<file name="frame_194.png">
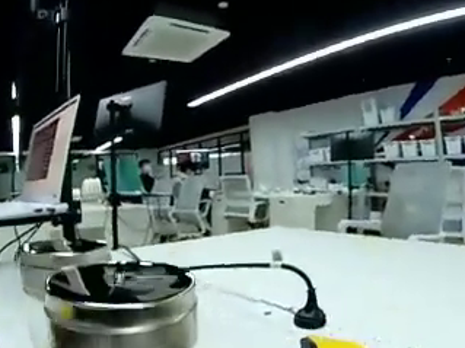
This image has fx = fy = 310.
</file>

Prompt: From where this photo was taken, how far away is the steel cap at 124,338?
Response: around 0.07 meters

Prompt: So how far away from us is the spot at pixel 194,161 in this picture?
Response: around 5.22 meters

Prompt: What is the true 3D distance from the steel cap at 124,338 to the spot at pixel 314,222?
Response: around 3.56 meters

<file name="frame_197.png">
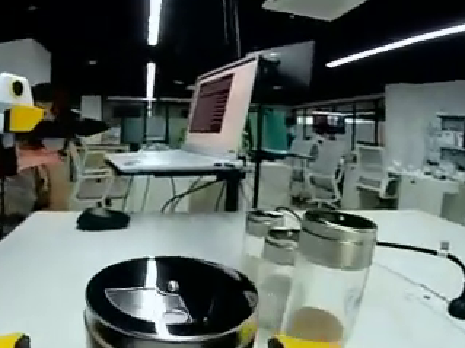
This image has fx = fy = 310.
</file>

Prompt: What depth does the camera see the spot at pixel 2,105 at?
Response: around 0.30 meters

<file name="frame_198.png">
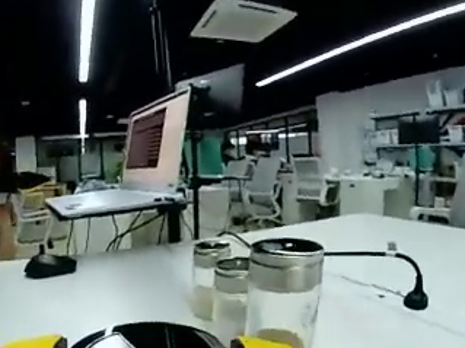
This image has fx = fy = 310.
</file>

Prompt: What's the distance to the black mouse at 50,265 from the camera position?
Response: around 0.46 meters

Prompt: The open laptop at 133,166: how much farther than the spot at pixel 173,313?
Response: around 0.49 meters

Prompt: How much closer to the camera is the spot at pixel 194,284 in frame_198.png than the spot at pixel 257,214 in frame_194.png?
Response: 3.34 meters

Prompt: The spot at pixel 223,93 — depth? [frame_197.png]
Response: around 0.77 meters

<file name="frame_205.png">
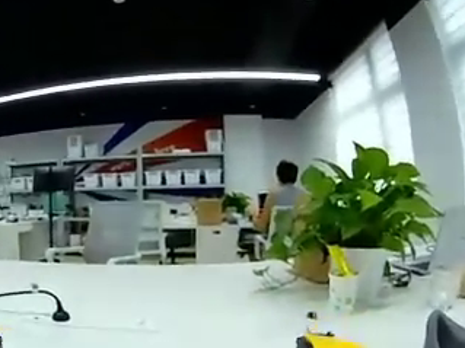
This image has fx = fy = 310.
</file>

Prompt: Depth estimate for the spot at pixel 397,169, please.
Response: around 0.63 meters

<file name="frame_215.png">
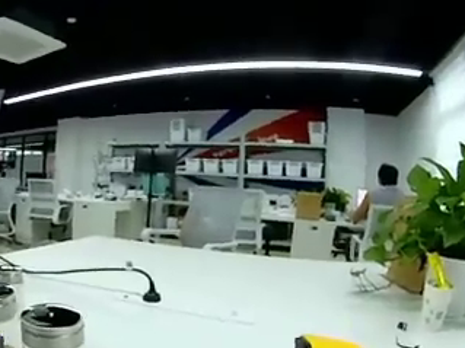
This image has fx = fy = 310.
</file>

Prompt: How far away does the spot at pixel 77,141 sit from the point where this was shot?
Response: around 5.20 meters

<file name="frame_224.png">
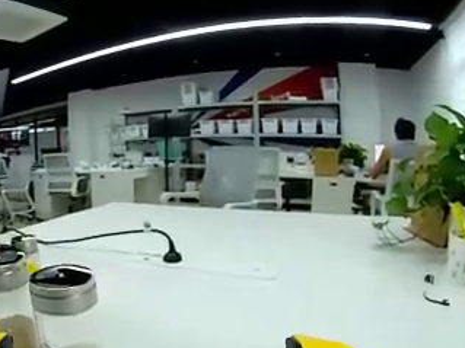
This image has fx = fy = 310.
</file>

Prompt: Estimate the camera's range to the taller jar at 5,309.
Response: around 0.20 meters

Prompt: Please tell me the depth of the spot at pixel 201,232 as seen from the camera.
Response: around 0.83 meters

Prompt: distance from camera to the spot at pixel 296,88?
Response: around 5.16 meters

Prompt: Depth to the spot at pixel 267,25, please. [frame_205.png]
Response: around 2.87 meters

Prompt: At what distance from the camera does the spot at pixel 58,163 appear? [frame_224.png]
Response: around 3.57 meters

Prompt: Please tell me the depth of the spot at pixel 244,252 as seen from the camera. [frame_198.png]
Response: around 0.65 meters

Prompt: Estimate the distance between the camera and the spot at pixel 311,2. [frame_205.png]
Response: around 2.47 meters

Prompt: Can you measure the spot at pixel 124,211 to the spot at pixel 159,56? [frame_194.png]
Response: around 2.21 meters

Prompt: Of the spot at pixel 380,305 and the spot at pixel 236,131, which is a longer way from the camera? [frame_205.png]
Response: the spot at pixel 236,131

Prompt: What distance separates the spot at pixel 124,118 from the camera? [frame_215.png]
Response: around 5.42 meters

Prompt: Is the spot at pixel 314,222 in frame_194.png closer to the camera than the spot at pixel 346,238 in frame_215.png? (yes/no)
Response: no

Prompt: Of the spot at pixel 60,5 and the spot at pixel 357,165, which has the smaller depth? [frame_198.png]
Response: the spot at pixel 60,5

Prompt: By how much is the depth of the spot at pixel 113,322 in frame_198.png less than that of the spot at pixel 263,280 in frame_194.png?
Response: 0.17 meters

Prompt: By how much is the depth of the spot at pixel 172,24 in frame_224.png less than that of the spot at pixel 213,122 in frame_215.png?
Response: 1.91 meters

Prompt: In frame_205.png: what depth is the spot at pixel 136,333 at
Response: around 0.49 meters

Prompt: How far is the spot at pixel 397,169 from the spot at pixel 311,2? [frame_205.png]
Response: around 2.45 meters

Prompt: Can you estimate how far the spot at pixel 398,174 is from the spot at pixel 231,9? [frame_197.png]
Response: around 3.12 meters

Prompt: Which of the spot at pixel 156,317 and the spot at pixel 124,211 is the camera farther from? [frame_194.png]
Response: the spot at pixel 124,211

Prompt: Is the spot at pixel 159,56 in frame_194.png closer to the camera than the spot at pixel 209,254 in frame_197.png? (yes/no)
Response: no

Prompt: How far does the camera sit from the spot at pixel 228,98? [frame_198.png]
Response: around 1.96 meters

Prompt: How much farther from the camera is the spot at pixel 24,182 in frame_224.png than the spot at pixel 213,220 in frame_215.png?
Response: 0.60 meters

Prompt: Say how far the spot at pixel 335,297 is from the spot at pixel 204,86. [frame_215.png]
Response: around 4.90 meters

